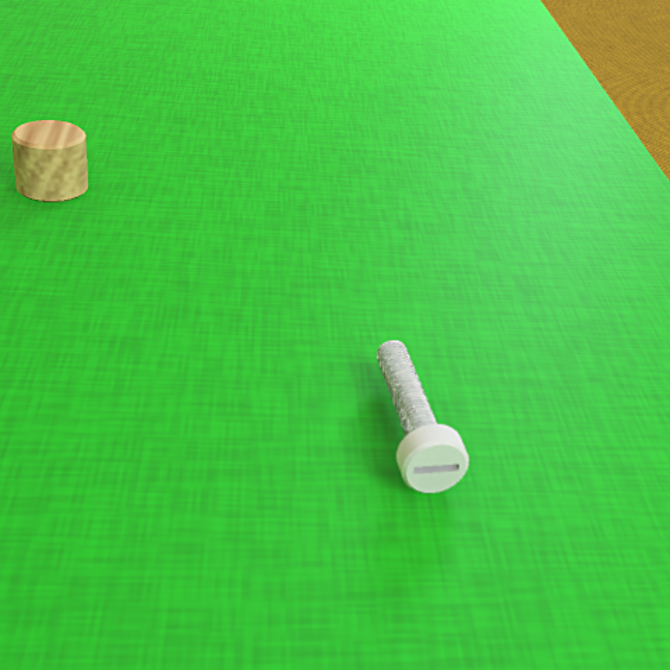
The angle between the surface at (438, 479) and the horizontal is 88°.
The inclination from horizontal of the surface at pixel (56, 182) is 90°.
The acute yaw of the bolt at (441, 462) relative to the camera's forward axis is 12°.
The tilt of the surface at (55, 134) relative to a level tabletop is 0°.
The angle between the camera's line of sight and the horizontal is 32°.
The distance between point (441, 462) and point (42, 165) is 8.5 inches.
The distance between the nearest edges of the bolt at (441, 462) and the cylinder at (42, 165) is 6.3 inches.
